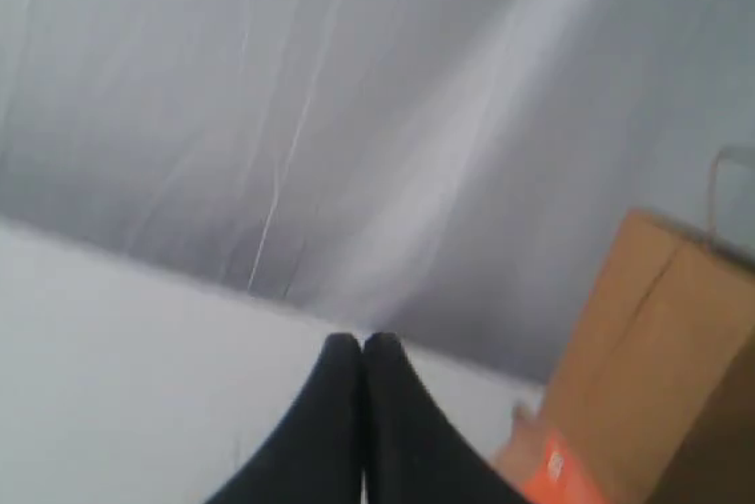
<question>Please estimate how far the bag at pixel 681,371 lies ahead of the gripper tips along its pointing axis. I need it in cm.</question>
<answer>Estimated 20.2 centimetres.</answer>
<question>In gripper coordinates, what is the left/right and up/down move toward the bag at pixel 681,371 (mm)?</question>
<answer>In the gripper's frame, pointing the fingers straight at the bag at pixel 681,371 calls for a shift of 175 millimetres right and 136 millimetres down.</answer>
